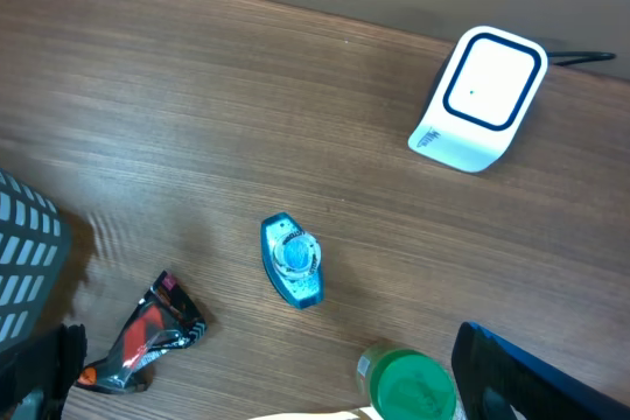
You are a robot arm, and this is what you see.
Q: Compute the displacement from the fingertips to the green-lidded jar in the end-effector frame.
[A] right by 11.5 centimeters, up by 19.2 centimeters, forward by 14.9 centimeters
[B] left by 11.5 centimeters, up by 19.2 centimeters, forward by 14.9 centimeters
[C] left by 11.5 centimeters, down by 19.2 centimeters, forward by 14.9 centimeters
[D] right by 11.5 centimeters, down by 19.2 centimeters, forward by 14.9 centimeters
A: D
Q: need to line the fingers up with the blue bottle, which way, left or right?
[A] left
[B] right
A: B
